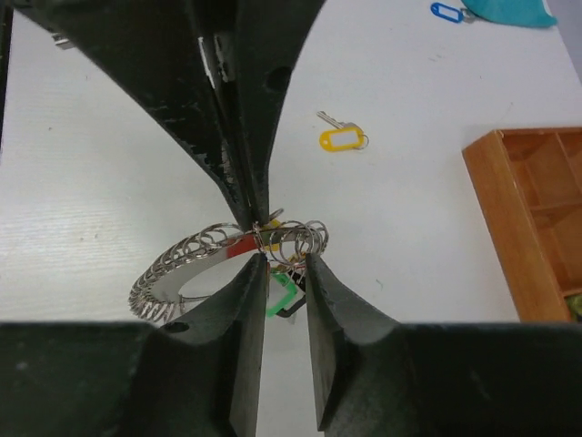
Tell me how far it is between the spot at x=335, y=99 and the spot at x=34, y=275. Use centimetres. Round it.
Approximately 31 centimetres.
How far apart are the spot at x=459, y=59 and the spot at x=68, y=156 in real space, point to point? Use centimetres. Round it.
Approximately 46 centimetres.
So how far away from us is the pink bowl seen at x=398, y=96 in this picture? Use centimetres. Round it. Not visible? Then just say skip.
skip
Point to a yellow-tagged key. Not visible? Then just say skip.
x=341, y=138
